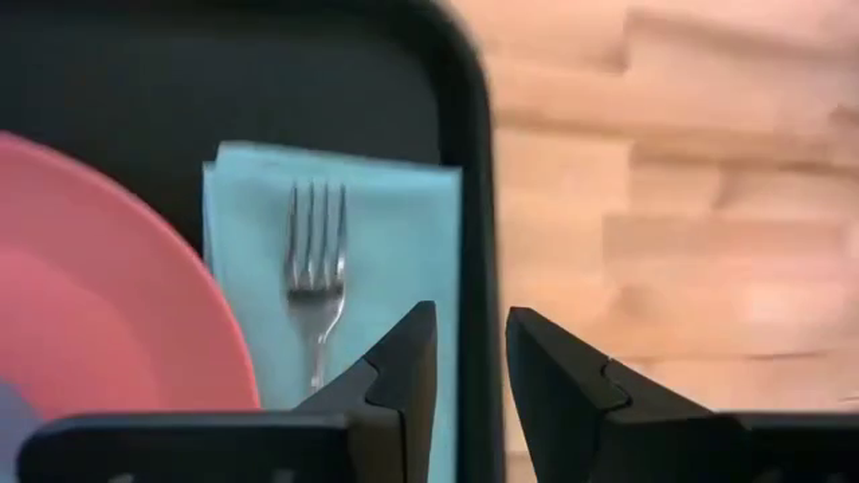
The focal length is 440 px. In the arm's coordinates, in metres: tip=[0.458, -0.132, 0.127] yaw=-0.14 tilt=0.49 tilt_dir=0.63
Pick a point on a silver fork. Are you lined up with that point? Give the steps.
Silver fork: at (312, 269)
Spot straight below the gripper: (374, 284)
Gap right in the picture ~ -0.028 m
Gap up in the picture ~ 0.008 m
Picture right, in the arm's axes = (cos(yaw), sin(yaw)) = (cos(-0.14), sin(-0.14)) = (0.990, -0.140)
Picture up, in the arm's axes = (-sin(yaw), cos(yaw)) = (0.140, 0.990)
Move = gap right * picture right + gap up * picture up = -0.028 * (0.990, -0.140) + 0.008 * (0.140, 0.990) = (-0.027, 0.012) m
Goal = tip + move = (0.458, -0.132) + (-0.027, 0.012) = (0.431, -0.120) m
Distance to move = sqrt((-0.027)**2 + 0.012**2) = 0.030 m
Lined up (within 0.02 m)? 0.030 >= 0.02, so no
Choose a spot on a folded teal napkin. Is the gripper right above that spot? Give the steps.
Folded teal napkin: at (389, 242)
Spot straight below the gripper: (374, 284)
Gap right in the picture ~ 0.007 m
Gap up in the picture ~ 0.020 m
Picture right, in the arm's axes = (cos(yaw), sin(yaw)) = (cos(-0.14), sin(-0.14)) = (0.990, -0.140)
Picture up, in the arm's axes = (-sin(yaw), cos(yaw)) = (0.140, 0.990)
Move = gap right * picture right + gap up * picture up = 0.007 * (0.990, -0.140) + 0.020 * (0.140, 0.990) = (0.010, 0.019) m
Goal = tip + move = (0.458, -0.132) + (0.010, 0.019) = (0.468, -0.113) m
Distance to move = sqrt(0.010**2 + 0.019**2) = 0.021 m
Lined up (within 0.02 m)? 0.021 >= 0.02, so no
